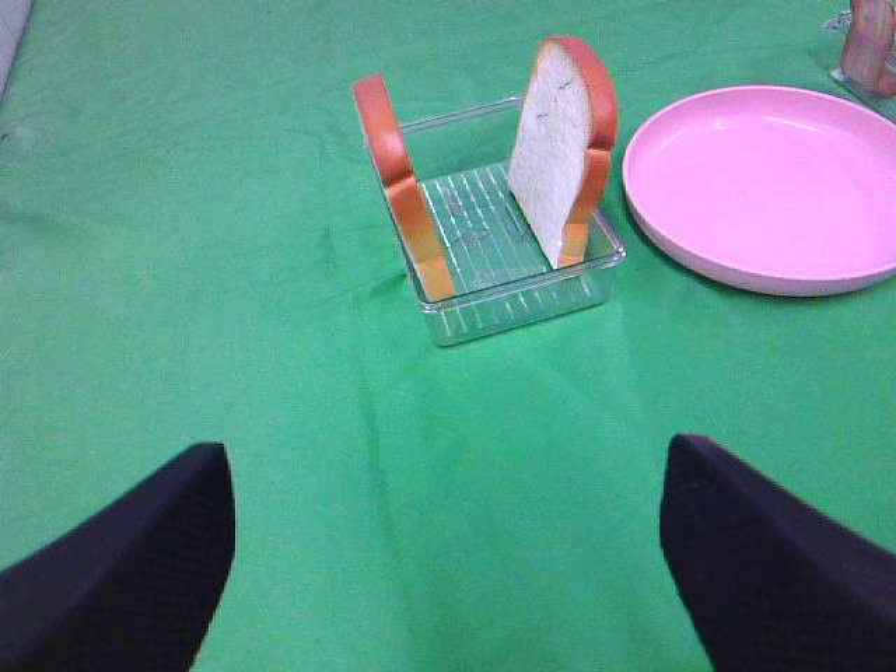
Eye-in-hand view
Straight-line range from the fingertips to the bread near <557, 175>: 14 inches.
